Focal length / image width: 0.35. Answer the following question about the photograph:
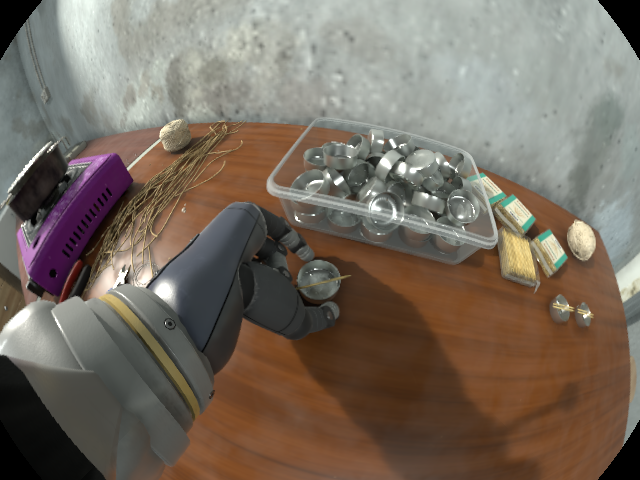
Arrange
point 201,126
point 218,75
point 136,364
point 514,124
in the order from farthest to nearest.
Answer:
point 201,126
point 218,75
point 514,124
point 136,364

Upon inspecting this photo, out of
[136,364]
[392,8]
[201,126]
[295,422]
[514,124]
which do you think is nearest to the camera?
[136,364]

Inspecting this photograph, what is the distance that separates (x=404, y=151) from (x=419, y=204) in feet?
0.222

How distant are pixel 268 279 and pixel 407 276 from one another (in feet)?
0.514

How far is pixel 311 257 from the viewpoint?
20.6 cm

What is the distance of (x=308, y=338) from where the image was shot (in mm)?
174

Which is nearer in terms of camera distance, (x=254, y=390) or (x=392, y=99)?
(x=254, y=390)

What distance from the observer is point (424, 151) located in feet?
0.722

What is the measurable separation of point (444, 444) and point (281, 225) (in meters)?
0.239

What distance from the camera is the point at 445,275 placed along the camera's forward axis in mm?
207

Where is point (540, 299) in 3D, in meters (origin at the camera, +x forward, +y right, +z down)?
(0.178, 0.288, 0.078)

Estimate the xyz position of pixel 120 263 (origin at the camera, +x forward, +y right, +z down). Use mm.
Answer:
(211, -269, 32)

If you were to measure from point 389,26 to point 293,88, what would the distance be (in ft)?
0.705

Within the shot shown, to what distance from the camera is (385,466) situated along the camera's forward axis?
0.342 feet

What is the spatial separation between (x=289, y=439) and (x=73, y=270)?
1.242ft

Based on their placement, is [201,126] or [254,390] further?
[201,126]

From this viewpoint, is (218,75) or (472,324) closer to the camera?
(472,324)

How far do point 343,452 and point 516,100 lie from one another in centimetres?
53.0

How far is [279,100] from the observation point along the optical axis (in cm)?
38.3

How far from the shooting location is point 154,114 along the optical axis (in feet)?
1.530

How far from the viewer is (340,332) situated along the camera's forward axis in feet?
0.582

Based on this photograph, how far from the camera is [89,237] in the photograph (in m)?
0.221

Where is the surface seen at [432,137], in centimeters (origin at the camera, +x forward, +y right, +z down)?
(35.2, 21.4, -19.5)
